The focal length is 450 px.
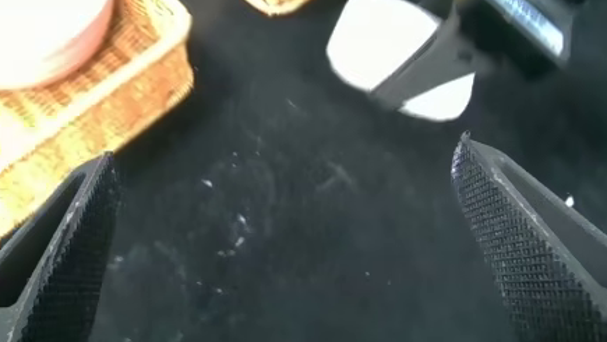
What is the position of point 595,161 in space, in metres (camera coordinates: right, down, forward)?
(0.225, -0.007, 0.378)

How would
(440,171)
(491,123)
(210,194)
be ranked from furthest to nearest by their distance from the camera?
(491,123), (440,171), (210,194)

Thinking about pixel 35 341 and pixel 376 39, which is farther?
pixel 376 39

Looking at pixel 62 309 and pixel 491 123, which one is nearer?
pixel 62 309

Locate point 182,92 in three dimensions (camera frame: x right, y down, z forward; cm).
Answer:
(-9.5, -6.1, 34.5)

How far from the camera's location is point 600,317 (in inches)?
3.02

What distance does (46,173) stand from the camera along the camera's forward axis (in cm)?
27.6

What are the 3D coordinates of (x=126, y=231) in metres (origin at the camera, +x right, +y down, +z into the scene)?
(-0.121, 0.041, 0.295)

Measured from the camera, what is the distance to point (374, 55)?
0.26 meters

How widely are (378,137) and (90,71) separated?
0.762ft

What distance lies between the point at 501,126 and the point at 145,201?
0.28 meters

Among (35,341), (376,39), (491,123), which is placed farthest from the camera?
(491,123)

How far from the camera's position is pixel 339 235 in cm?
31.8

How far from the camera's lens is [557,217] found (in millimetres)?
95

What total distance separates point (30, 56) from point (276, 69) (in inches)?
7.27

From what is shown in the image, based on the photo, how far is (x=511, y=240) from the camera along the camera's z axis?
100 mm

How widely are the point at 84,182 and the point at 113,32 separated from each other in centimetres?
30.1

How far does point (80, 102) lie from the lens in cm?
26.0

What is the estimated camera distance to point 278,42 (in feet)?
1.27

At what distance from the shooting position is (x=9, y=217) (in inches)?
10.71

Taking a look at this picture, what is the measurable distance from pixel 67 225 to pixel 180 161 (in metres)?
0.24

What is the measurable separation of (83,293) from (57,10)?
25.7 centimetres
